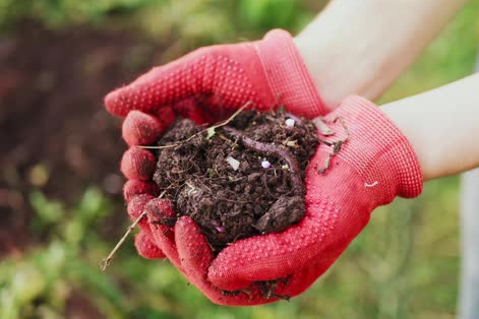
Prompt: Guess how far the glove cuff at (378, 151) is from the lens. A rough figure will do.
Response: ~66 centimetres

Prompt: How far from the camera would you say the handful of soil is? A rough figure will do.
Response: ~66 centimetres

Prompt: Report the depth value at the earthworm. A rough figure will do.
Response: ~66 centimetres

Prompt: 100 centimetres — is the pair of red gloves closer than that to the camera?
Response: yep

